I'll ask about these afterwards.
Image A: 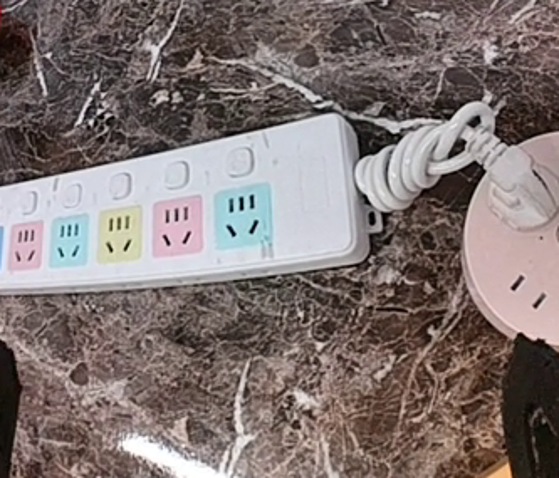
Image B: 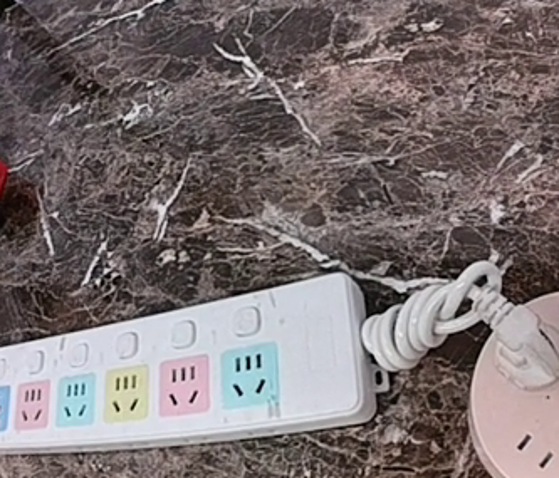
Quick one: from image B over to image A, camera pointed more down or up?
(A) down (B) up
A
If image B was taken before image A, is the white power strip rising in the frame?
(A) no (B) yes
B
